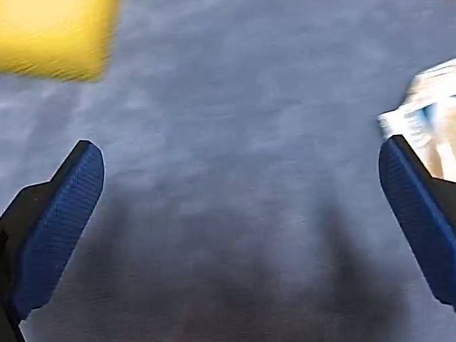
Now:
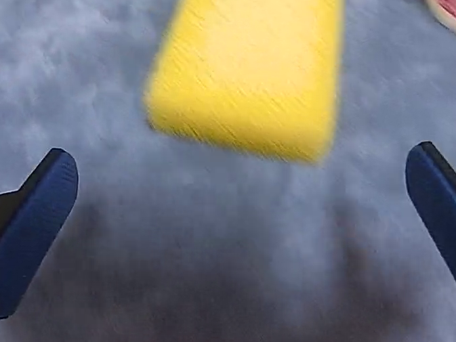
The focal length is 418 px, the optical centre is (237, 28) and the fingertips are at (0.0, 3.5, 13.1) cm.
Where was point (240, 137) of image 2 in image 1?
[30, 65]
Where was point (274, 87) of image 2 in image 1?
[49, 21]
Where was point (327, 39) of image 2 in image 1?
out of view
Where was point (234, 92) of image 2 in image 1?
[20, 30]
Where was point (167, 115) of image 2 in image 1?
out of view
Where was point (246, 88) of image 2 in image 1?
[27, 22]
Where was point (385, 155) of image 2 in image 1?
[169, 70]
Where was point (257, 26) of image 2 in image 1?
out of view
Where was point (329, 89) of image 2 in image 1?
[94, 14]
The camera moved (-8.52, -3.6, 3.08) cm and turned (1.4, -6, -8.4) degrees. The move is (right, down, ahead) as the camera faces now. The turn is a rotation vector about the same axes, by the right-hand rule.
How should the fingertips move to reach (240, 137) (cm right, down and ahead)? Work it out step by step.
In image 1: (30, 65)
Lens distortion: too large to triangulate
Estimated depth ≈ 16.7 cm
Right of the camera = (x − centre x) × depth / focal length = (240 − 237) × 16.7 / 418 = 0.1 cm
Down from the camera = (y − centre y) × depth / focal length = (137 − 28) × 16.7 / 418 = 4.4 cm
Offset = (right, down, depth) − fingertips = (0.1, 4.4, 16.7) − (0.0, 3.5, 13.1) = (0.1, 0.9, 3.6) cm
Between the fingers? no
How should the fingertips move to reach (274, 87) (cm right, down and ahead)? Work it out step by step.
In image 1: (49, 21)
Lens distortion: too large to triangulate
Estimated depth ≈ 16.7 cm
Right of the camera = (x − centre x) × depth / focal length = (274 − 237) × 16.7 / 418 = 1.5 cm
Down from the camera = (y − centre y) × depth / focal length = (87 − 28) × 16.7 / 418 = 2.4 cm
Offset = (right, down, depth) − fingertips = (1.5, 2.4, 16.7) − (0.0, 3.5, 13.1) = (1.5, -1.1, 3.6) cm
Between the fingers? no
